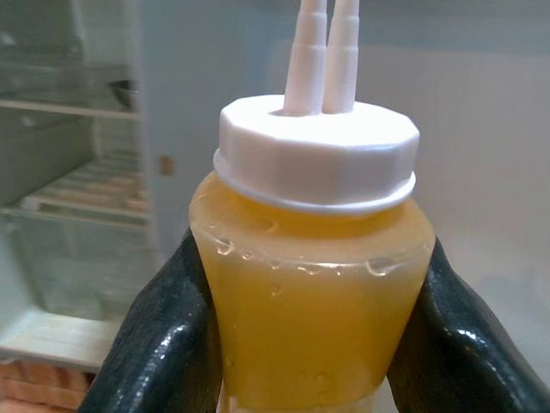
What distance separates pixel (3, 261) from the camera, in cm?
57.0 centimetres
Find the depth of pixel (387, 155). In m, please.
0.056 metres
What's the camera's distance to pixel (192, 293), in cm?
5.9 centimetres
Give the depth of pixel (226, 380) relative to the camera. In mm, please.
70 millimetres
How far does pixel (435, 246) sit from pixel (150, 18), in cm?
18.8 centimetres
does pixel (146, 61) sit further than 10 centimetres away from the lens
Yes
